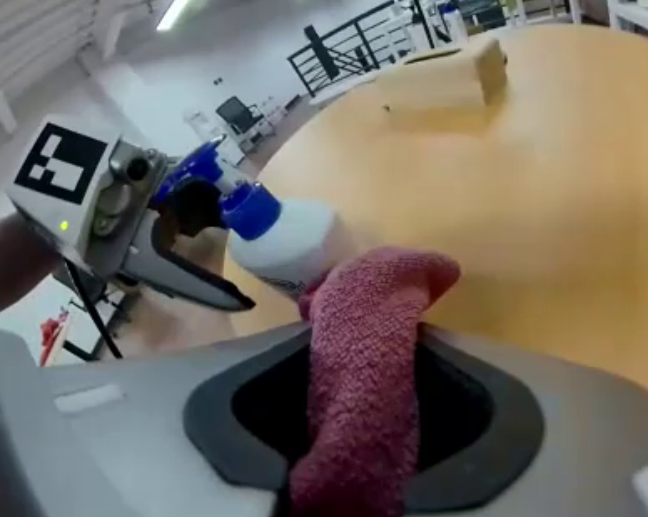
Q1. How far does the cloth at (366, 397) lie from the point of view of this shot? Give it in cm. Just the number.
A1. 8.1

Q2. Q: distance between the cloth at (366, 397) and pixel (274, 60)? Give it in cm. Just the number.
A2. 539.3

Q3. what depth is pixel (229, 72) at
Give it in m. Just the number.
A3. 3.572

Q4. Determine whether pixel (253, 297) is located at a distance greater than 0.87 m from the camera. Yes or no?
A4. No

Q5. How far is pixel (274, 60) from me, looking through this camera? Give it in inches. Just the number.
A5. 152.5

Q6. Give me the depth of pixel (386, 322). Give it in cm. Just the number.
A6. 8.7

